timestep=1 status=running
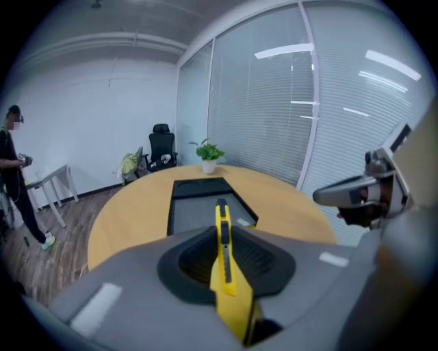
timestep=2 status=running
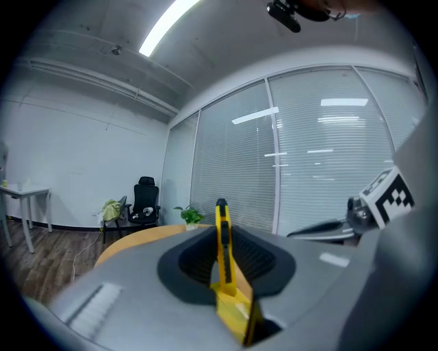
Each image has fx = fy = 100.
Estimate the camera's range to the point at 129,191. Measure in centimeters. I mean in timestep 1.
39.9
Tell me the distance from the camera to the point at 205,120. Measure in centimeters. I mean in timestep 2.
144.3
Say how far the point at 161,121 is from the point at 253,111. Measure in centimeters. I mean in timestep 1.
191.4
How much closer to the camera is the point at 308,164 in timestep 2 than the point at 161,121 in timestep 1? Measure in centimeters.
118.2
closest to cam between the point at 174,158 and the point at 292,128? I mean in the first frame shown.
point at 292,128
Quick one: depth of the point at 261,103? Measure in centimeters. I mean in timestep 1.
70.1
